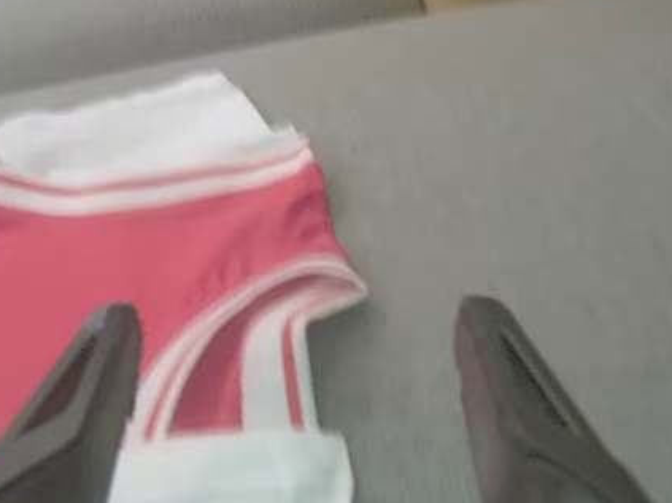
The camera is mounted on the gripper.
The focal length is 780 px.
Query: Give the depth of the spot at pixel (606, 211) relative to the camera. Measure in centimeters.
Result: It's roughly 29.2 cm from the lens.
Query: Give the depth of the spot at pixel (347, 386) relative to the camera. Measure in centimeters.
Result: It's roughly 24.6 cm from the lens.
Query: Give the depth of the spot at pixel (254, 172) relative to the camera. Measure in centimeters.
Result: It's roughly 31.9 cm from the lens.
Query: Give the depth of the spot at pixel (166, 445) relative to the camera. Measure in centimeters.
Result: It's roughly 22.4 cm from the lens.
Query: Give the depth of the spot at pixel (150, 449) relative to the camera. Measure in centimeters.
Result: It's roughly 22.4 cm from the lens.
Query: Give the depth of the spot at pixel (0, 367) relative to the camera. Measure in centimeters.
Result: It's roughly 26.5 cm from the lens.
